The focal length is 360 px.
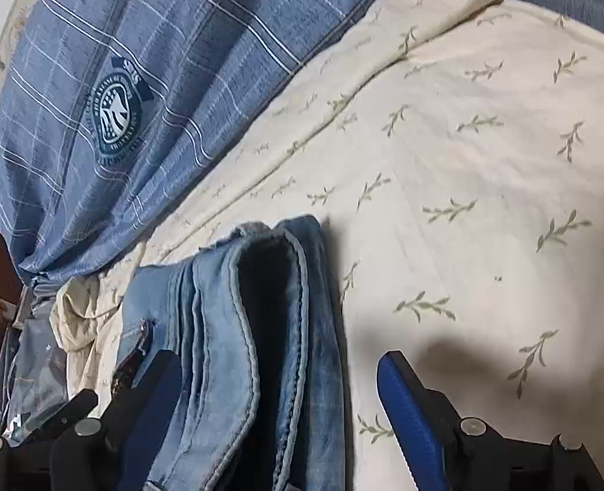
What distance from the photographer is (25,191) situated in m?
0.562

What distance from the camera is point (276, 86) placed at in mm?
364

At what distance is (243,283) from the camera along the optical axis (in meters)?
0.174

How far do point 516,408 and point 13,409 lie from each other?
80.1 centimetres

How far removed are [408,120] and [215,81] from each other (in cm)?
28.3

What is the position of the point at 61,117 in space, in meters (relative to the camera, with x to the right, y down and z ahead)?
(-0.394, -0.218, 0.469)

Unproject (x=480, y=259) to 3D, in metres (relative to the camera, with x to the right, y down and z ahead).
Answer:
(0.076, 0.005, 0.139)

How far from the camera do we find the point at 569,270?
4.31 inches

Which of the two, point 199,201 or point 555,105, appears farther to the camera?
point 199,201

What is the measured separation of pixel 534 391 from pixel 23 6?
3.432 feet

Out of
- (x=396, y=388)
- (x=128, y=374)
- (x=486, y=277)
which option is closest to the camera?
(x=396, y=388)

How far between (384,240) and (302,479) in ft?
0.399

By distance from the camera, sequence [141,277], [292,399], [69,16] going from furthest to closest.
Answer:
[69,16] > [141,277] > [292,399]

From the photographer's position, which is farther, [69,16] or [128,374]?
[69,16]

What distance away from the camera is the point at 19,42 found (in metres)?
0.418

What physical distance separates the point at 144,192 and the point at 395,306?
0.454m

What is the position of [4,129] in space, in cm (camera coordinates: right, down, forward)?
(-56.7, -23.4, 49.0)

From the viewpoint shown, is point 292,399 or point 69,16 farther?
point 69,16

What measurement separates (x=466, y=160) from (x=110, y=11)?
48.9 centimetres

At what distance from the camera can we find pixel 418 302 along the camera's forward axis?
0.492ft

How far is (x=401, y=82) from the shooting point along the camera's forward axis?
222 mm

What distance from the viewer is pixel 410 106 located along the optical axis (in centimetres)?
20.5

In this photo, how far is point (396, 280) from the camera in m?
0.164
